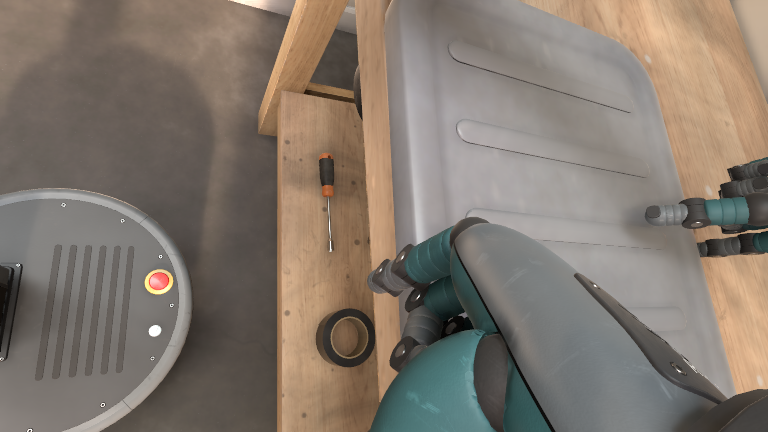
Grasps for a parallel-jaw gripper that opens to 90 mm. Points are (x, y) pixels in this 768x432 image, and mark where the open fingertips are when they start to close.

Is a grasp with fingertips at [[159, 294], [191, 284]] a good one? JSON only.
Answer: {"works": false, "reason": "slips"}

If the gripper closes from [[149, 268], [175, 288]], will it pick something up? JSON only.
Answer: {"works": true}

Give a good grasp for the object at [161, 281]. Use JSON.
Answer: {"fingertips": [[142, 286], [174, 276]]}

